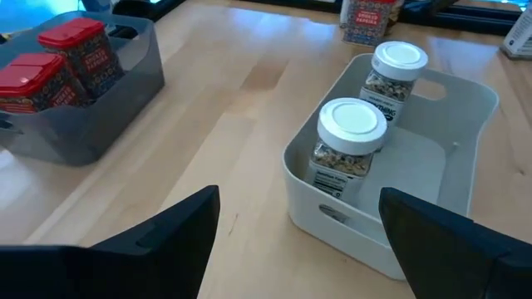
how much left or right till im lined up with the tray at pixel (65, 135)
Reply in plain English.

Compared with the fingertips, the tray at pixel (65, 135) sits off to the side by 20.5 centimetres to the left.

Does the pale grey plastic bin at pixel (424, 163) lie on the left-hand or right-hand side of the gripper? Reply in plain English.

To reach the pale grey plastic bin at pixel (424, 163), the hand has to go right.

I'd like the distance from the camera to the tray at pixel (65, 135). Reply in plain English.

From the lens, the tray at pixel (65, 135) is about 25.5 centimetres away.

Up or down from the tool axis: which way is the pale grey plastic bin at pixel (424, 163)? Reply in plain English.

In the tool frame, pointing straight at the pale grey plastic bin at pixel (424, 163) requires the gripper to move down.

